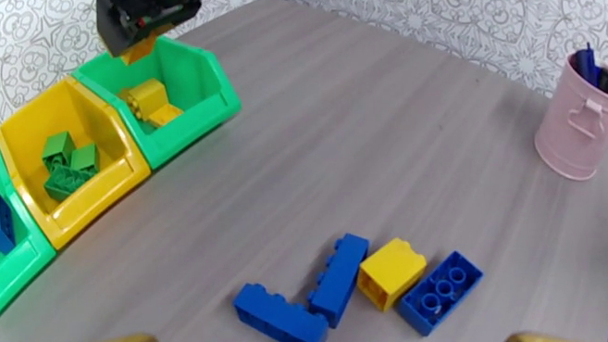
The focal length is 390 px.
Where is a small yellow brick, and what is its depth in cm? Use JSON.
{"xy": [394, 267], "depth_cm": 26.8}
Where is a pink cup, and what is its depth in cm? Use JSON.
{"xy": [582, 120], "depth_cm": 32.4}
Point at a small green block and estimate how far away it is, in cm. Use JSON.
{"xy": [57, 147], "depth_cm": 34.4}
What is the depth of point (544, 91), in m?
0.545
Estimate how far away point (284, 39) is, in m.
0.568
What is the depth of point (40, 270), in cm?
28.2
